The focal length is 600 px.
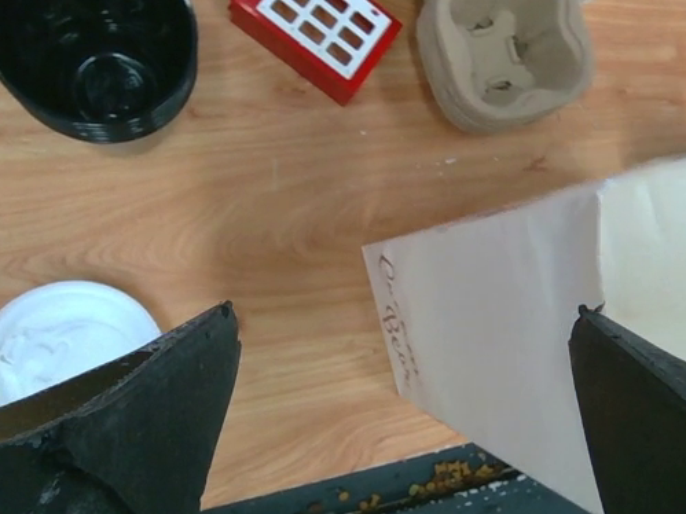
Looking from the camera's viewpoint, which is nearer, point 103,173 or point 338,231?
point 103,173

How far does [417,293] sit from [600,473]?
208 millimetres

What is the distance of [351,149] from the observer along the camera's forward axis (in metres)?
0.428

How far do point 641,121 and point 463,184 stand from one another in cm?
18.3

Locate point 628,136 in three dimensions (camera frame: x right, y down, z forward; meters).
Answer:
(0.246, -0.104, 0.485)

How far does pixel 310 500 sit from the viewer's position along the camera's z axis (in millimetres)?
426

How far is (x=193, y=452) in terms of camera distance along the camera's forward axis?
0.397ft

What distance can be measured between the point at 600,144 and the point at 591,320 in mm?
398

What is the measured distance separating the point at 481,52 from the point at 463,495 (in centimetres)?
32.3

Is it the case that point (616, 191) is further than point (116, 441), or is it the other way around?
point (616, 191)

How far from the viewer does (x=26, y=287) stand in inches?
14.83

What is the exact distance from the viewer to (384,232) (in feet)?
1.412

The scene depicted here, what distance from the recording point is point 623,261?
0.161 m

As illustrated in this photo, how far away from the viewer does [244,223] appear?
40.8 centimetres

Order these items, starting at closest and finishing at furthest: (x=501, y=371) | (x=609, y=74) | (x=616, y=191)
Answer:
1. (x=616, y=191)
2. (x=501, y=371)
3. (x=609, y=74)

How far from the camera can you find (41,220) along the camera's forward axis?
0.380 meters

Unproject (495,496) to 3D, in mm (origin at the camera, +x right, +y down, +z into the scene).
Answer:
(115, 181, 439)
